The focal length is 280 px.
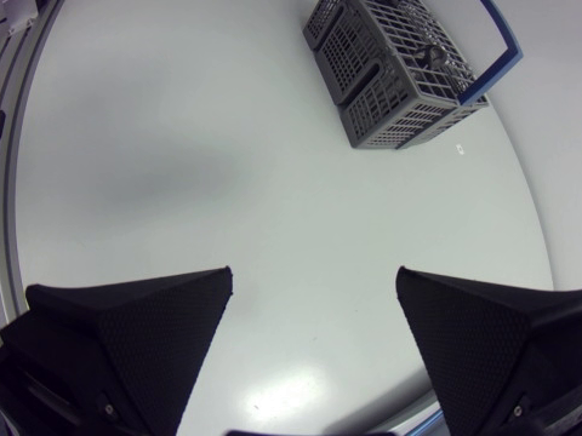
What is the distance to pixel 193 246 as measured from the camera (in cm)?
22.9

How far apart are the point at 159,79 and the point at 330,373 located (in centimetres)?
35.5

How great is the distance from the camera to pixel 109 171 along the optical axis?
21.7 centimetres

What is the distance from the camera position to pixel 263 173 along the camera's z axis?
0.266m

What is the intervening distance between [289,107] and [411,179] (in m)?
0.179

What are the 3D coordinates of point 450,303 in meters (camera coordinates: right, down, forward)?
(0.043, 0.024, 0.064)

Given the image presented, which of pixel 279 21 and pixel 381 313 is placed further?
pixel 279 21

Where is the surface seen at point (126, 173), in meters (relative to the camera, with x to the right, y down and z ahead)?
(-0.154, -0.039, 0.223)

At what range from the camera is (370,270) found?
0.278 metres

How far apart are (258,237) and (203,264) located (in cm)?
5.6

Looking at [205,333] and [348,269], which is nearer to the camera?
[205,333]

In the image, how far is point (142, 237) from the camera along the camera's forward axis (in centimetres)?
21.6

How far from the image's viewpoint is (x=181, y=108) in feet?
0.832

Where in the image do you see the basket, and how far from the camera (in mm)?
(408, 61), 214 mm

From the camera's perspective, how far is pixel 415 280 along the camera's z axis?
85 millimetres

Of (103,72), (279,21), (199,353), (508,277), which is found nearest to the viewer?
(199,353)

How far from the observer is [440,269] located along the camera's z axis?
1.019 ft

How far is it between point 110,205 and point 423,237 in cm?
34.5
